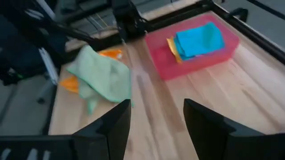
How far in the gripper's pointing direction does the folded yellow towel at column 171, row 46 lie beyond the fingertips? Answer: 43.8 centimeters
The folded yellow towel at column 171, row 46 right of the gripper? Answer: yes
